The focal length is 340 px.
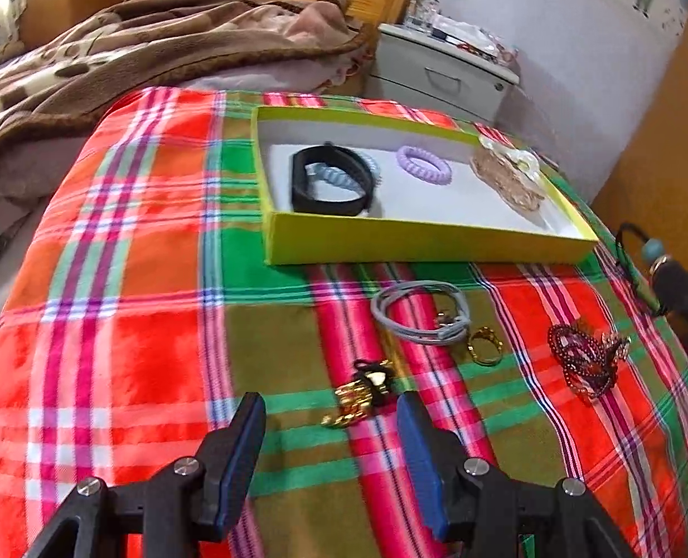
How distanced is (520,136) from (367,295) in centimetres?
126.0

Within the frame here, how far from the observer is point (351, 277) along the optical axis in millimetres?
182

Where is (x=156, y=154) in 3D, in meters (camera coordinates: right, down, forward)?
(-0.140, -0.098, 0.220)

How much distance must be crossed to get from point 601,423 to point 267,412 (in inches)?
7.76

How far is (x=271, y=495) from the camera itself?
103 mm

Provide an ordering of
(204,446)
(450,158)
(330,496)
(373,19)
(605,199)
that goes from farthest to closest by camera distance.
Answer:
1. (605,199)
2. (373,19)
3. (450,158)
4. (330,496)
5. (204,446)

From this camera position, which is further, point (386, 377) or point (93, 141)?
point (93, 141)

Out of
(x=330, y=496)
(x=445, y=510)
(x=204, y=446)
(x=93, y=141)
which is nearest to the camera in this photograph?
(x=445, y=510)

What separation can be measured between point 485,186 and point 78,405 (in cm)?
34.5

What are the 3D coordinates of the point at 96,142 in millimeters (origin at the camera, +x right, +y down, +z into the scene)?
(-214, -128, 227)

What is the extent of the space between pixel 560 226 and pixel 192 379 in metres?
0.328

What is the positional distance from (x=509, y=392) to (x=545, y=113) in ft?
4.583

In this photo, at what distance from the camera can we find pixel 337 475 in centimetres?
11.3

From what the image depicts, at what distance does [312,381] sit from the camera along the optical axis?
0.138 meters

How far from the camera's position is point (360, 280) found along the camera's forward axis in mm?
182

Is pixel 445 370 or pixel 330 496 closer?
pixel 330 496

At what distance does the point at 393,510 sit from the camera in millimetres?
108

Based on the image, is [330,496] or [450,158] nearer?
[330,496]

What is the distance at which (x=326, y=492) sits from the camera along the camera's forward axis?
0.355ft

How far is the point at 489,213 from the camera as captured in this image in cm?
26.8

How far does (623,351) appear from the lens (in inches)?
8.07

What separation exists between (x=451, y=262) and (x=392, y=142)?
14.3 cm

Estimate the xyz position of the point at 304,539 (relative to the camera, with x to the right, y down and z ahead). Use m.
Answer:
(-0.013, 0.090, 0.093)
